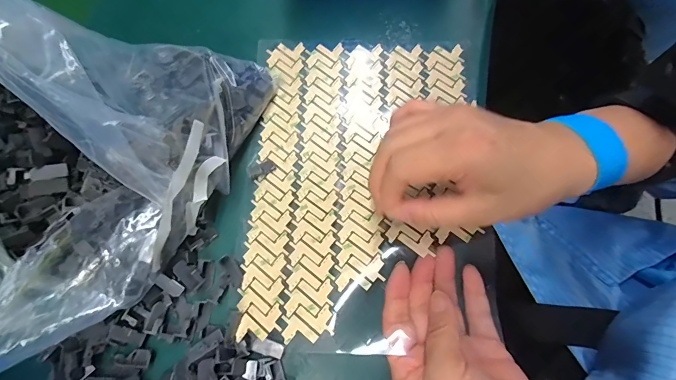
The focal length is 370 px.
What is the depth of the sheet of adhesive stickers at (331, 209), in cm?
28.2
